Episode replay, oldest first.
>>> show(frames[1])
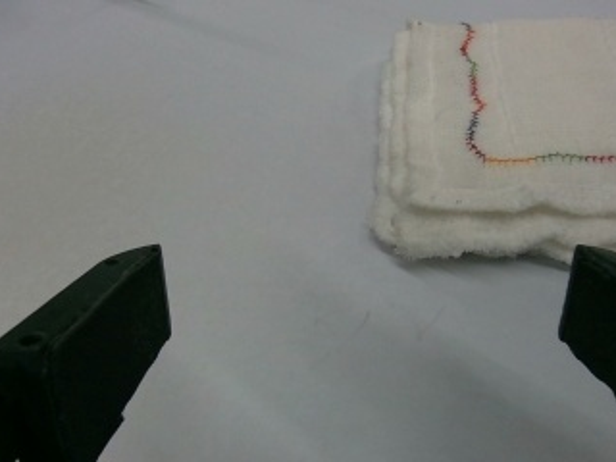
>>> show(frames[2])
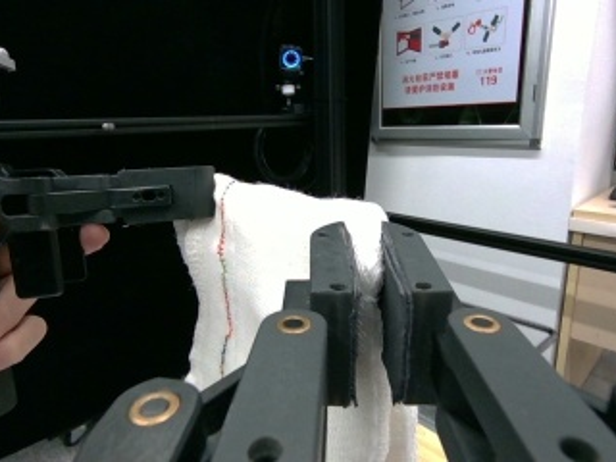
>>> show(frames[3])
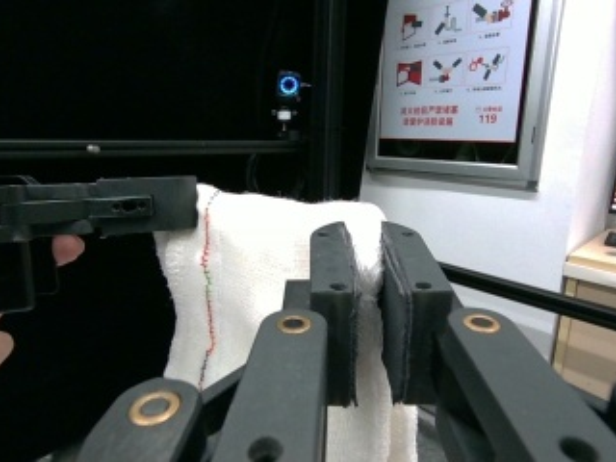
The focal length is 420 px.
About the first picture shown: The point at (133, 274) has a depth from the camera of 8.1 centimeters.
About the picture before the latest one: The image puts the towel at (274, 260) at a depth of 14.9 centimeters.
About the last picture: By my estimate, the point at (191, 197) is 18.7 centimeters from the camera.
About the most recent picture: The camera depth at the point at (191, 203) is 18.7 centimeters.
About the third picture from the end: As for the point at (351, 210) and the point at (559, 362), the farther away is the point at (351, 210).
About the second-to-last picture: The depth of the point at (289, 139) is 150.7 centimeters.
